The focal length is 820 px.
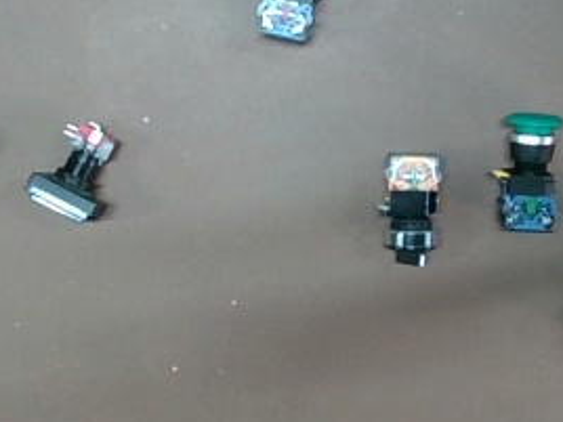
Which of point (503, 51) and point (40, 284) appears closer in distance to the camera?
point (503, 51)

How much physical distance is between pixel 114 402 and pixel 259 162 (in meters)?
0.211

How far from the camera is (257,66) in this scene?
0.566 metres

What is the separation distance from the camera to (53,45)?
1.881ft

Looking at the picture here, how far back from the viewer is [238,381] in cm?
60.3

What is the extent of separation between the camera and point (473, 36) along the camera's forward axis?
0.552m

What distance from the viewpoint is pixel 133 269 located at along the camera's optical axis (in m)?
0.595

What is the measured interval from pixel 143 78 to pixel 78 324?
188 mm

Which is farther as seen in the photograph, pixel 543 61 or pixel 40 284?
pixel 40 284

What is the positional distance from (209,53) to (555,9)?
239mm

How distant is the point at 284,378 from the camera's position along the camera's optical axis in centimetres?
60.0

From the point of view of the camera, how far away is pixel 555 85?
55.3 centimetres

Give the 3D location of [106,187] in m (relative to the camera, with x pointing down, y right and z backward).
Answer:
(-0.017, -0.126, -0.586)

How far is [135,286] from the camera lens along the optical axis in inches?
23.50

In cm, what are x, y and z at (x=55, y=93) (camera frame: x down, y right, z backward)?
(-8.4, -16.1, -57.9)

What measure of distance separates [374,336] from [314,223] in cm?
9.4

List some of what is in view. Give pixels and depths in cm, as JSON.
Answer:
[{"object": "load switch", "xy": [76, 175], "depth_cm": 56.6}]
